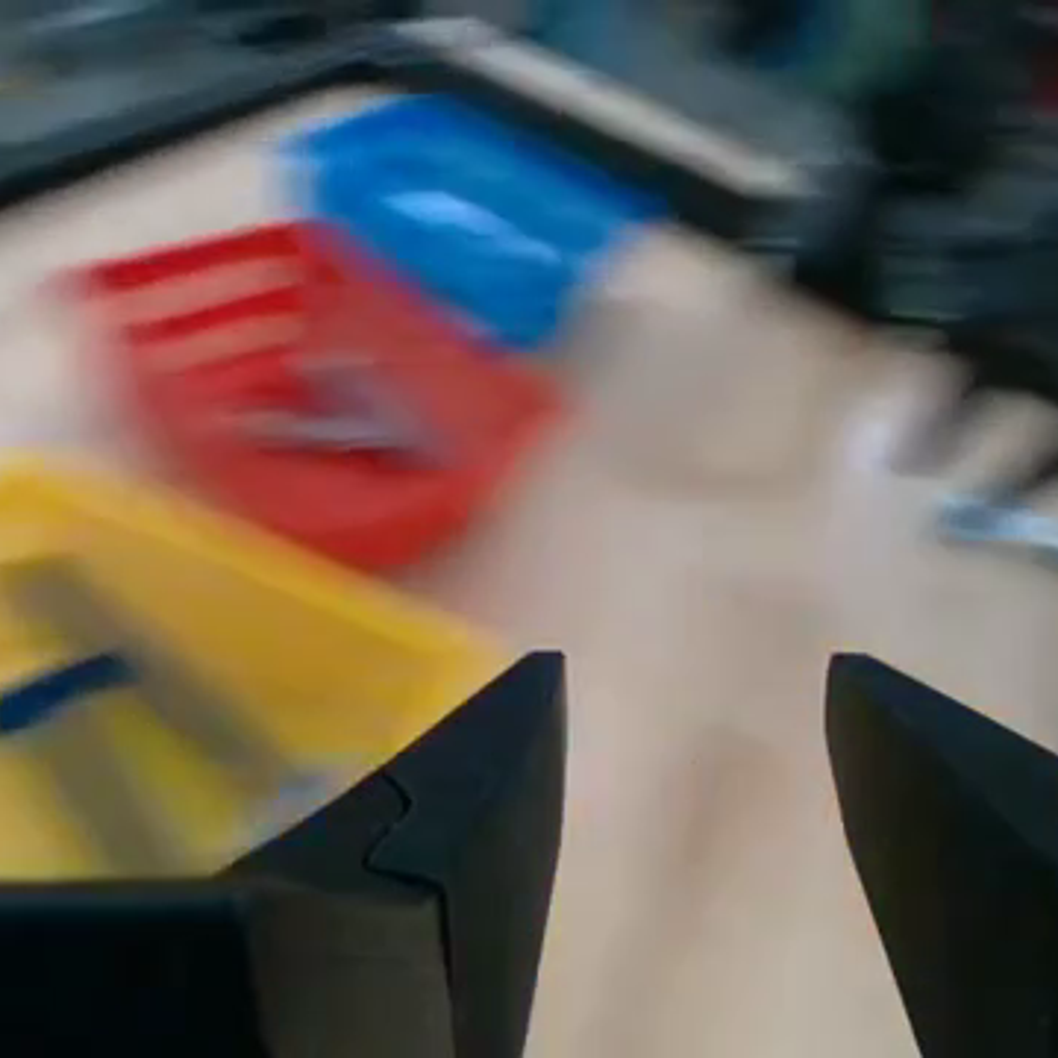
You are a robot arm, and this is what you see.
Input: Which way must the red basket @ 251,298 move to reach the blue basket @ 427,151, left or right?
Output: right
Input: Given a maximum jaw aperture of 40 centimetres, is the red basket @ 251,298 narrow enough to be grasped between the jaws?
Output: yep
